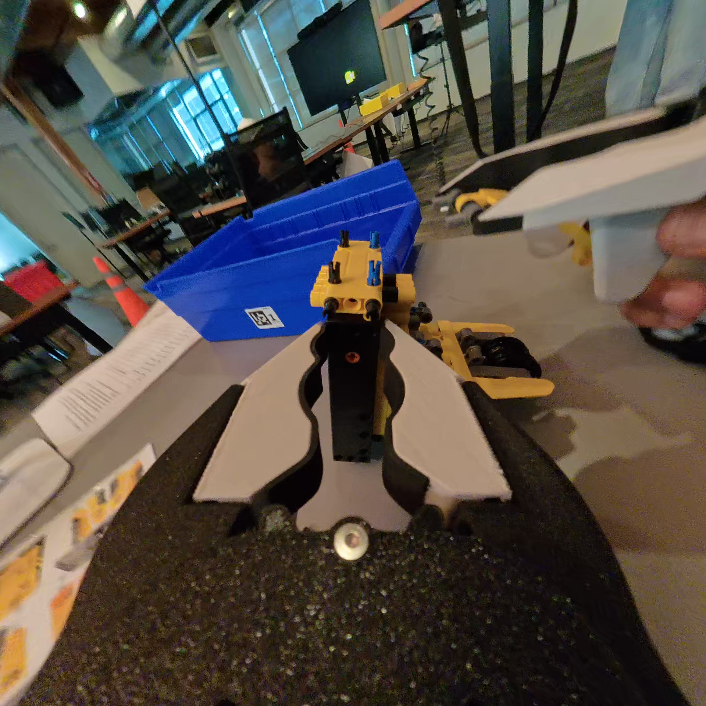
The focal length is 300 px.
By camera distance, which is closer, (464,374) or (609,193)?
(609,193)

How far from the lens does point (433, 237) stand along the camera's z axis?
2.05m

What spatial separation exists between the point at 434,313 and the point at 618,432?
16.4 cm

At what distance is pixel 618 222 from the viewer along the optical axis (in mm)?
106

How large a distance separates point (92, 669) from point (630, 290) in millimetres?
183

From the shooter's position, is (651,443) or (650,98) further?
(650,98)

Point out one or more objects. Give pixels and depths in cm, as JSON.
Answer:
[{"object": "black beam", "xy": [353, 397], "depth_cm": 15.1}, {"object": "blue bin", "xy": [267, 275], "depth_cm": 28.0}, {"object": "grey table", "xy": [611, 401], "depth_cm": 17.0}]

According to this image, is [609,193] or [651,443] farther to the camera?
[651,443]

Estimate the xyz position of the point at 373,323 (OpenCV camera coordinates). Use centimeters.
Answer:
(0.9, -1.3, 12.6)

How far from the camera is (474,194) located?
13.1 cm

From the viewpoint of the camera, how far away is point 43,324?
4.195ft

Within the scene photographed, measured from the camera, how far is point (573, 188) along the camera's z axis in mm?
96

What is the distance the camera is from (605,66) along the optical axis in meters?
3.71

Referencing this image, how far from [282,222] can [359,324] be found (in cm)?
40.5

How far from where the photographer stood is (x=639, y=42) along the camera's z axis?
1083 mm

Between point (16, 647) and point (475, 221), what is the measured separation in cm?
35.9

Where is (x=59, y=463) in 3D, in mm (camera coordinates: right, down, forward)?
(-319, 120, 322)

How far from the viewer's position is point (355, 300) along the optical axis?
128 mm
